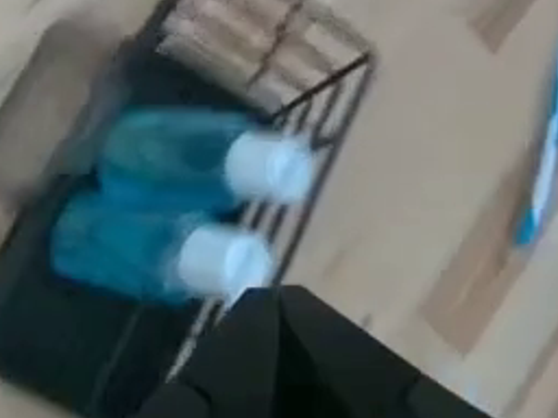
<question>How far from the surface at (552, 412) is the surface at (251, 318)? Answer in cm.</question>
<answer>35.0</answer>
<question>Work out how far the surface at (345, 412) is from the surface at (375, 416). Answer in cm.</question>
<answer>0.4</answer>
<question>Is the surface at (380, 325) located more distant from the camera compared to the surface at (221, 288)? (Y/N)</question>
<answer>Y</answer>
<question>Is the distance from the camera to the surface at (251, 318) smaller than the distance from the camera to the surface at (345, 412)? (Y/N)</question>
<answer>N</answer>
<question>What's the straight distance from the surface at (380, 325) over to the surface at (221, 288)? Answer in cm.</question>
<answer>15.3</answer>
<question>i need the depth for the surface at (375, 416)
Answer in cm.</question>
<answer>6.7</answer>
